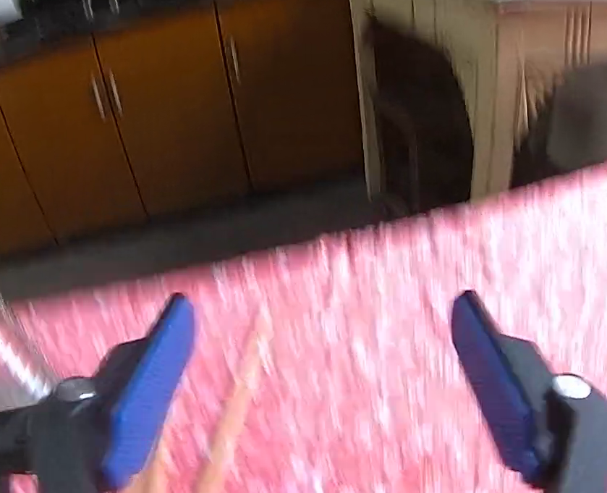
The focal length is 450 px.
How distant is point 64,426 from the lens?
0.069 metres

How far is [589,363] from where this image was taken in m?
0.273

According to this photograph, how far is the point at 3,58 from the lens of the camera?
1041 millimetres

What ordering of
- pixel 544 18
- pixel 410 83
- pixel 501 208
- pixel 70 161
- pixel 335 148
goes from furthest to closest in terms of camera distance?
pixel 335 148 > pixel 70 161 > pixel 410 83 > pixel 544 18 > pixel 501 208

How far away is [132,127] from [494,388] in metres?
1.384

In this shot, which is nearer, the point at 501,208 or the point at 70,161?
the point at 501,208

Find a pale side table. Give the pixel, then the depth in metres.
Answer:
(536, 36), 0.537 metres

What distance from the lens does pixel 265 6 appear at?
1.151 meters

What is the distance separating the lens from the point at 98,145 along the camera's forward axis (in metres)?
1.286

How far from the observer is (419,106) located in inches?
40.77

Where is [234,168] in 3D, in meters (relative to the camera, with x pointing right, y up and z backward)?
(-0.230, 0.257, -1.458)

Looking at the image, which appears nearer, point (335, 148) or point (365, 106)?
point (365, 106)

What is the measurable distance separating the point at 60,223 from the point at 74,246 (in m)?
0.128

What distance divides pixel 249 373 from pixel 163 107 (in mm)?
1145

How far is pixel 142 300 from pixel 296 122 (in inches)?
44.20

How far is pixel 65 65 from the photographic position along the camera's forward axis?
1.104 metres

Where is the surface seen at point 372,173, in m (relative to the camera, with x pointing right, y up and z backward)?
(0.233, 0.244, -1.469)

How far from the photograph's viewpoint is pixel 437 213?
3.856ft
